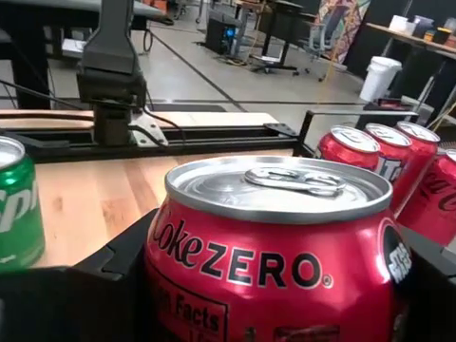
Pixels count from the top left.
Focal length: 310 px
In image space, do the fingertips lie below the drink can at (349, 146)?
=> Yes.
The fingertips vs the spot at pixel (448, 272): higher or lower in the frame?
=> The fingertips are higher in the frame.
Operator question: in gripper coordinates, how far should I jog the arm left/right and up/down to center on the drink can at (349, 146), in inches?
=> The gripper should go 4.0 inches to the right and 1.1 inches down.
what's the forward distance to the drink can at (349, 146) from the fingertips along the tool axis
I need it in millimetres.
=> 202 millimetres along the approach axis.
